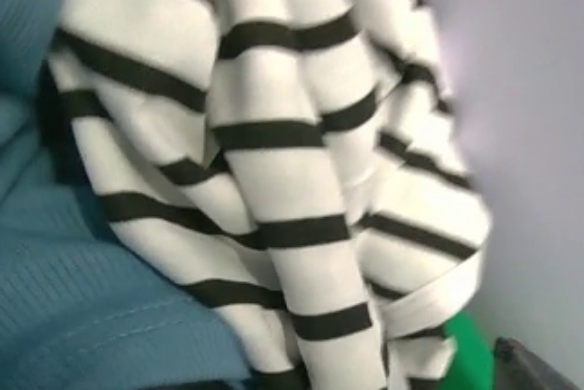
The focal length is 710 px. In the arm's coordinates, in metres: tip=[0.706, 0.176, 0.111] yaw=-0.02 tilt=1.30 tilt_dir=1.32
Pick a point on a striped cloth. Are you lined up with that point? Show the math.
Striped cloth: pixel (246, 62)
Going straight down, the gripper lands at: (357, 350)
Gap right in the image ≈ -0.041 m
Gap up in the image ≈ 0.043 m
Image right, in the arm's axes = (cos(yaw), sin(yaw)) = (cos(-0.02), sin(-0.02)) = (1.000, -0.020)
Image up, in the arm's axes = (-sin(yaw), cos(yaw)) = (0.020, 1.000)
Move = gap right × image right + gap up × image up = -0.041 × (1.000, -0.020) + 0.043 × (0.020, 1.000) = (-0.040, 0.044) m
Target = tip + move = (0.706, 0.176) + (-0.040, 0.044) = (0.666, 0.220) m
Length of the move = √((-0.040)² + 0.044²) = 0.059 m
Lined up (within 0.02 m)? 0.059 ≥ 0.02, so no
